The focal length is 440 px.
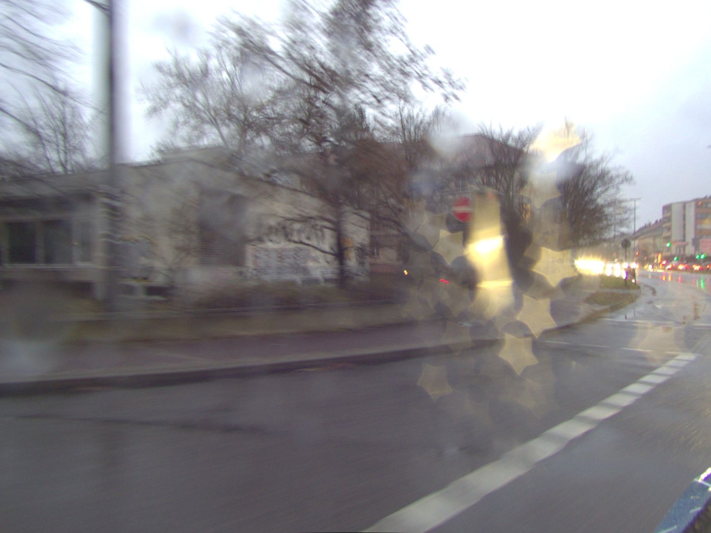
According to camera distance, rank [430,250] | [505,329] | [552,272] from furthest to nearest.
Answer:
[430,250] → [552,272] → [505,329]

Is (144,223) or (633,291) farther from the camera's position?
(633,291)

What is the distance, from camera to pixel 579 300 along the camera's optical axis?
16576mm

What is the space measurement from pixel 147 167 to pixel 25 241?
19.4m

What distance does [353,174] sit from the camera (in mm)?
12069

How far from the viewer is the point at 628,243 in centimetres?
2827

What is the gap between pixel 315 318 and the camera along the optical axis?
919 centimetres

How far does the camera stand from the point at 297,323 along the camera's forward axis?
8987 mm

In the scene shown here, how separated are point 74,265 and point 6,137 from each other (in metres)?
5.27

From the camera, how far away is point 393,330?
941cm

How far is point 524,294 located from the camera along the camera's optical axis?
1640cm

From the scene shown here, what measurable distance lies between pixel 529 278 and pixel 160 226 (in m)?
14.3

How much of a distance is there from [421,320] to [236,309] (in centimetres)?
455

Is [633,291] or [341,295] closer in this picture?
[341,295]

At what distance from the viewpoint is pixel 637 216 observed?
3678 centimetres

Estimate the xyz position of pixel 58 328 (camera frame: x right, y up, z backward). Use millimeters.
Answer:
(-5009, -1012, -7451)

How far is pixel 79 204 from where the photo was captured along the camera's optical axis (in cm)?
1109

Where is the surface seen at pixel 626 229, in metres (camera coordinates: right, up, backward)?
(21.45, 2.79, -34.94)

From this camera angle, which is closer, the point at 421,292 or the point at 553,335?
the point at 553,335

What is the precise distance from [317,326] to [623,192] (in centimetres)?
3807

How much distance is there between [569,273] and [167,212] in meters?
24.3

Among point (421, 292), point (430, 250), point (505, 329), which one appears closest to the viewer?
point (505, 329)

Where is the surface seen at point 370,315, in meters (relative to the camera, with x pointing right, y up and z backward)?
(0.35, -1.07, -9.99)
